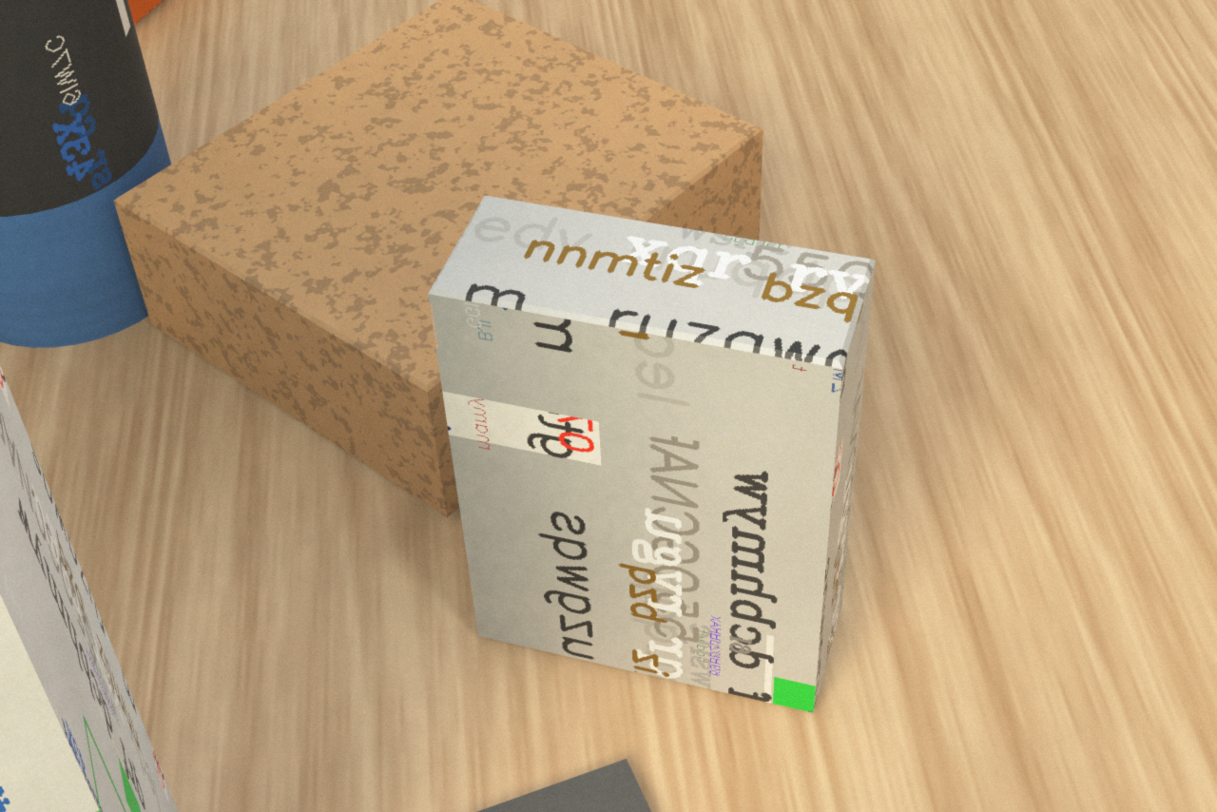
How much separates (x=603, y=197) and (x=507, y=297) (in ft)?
0.357

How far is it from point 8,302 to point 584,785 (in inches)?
7.35

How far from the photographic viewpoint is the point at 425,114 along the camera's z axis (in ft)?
1.318

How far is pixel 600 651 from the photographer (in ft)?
1.085

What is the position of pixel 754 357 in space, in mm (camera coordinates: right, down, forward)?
(23, -7, 264)

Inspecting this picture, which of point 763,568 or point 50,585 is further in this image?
point 763,568

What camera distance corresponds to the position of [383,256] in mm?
365

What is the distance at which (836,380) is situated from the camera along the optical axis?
0.858 feet

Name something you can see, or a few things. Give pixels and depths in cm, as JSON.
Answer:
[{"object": "box", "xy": [384, 200], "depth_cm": 37.9}]

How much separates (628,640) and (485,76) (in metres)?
0.156

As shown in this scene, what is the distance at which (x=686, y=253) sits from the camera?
279 millimetres

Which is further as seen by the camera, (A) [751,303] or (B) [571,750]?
(B) [571,750]

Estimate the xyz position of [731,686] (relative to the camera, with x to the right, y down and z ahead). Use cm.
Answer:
(2.4, 5.4, 32.5)

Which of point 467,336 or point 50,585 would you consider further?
point 467,336

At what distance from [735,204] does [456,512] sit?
0.101m

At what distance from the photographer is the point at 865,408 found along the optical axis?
0.382 metres

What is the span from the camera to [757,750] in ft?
1.047

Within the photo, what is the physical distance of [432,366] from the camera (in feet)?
1.115
